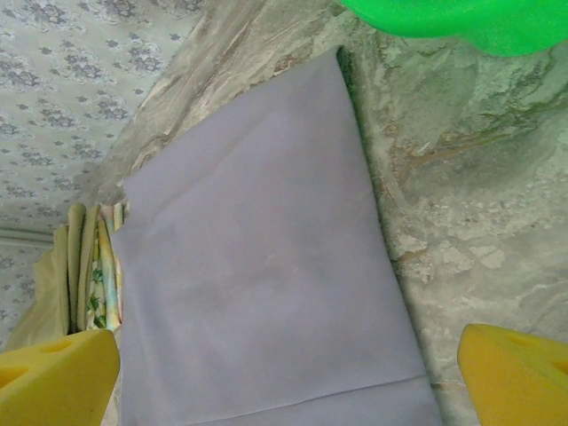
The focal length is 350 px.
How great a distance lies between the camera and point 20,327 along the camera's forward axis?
0.563 meters

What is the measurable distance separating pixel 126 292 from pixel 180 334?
158 millimetres

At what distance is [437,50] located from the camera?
0.730ft

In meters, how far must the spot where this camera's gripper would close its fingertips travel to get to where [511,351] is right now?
0.052

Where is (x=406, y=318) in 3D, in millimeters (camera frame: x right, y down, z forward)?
(72, 62, 204)

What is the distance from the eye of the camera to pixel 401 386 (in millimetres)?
198

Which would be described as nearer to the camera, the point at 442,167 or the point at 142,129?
the point at 442,167

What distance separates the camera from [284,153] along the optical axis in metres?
0.306

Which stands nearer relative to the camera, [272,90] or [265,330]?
[265,330]

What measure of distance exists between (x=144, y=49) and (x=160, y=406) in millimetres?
472

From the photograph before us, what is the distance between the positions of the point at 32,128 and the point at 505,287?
2.258ft

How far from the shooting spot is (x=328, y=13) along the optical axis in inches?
11.85

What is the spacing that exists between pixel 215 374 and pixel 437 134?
27.2cm

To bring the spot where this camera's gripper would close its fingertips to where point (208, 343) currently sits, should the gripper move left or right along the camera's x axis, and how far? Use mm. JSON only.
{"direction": "left", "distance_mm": 75}

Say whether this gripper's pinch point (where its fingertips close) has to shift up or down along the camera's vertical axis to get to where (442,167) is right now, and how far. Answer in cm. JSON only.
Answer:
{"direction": "up", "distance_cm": 6.3}

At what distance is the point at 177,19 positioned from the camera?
47.9 cm

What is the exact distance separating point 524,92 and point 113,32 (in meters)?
0.499

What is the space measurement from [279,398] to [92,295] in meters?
0.346

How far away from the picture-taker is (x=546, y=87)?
176 millimetres

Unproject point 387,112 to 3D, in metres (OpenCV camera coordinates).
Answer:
(0.071, -0.070, 0.241)

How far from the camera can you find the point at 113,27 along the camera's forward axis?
1.531ft

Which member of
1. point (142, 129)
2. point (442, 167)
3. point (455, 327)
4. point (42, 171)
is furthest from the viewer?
point (42, 171)

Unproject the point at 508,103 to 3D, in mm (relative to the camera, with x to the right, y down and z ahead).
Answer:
(122, -60, 187)

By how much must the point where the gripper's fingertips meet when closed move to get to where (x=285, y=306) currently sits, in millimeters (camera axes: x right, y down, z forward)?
(-1, 38, 178)

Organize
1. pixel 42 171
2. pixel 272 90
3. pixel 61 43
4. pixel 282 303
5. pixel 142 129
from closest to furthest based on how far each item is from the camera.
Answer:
pixel 282 303
pixel 272 90
pixel 61 43
pixel 142 129
pixel 42 171

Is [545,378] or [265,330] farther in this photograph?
[265,330]

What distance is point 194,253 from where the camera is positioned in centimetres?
37.7
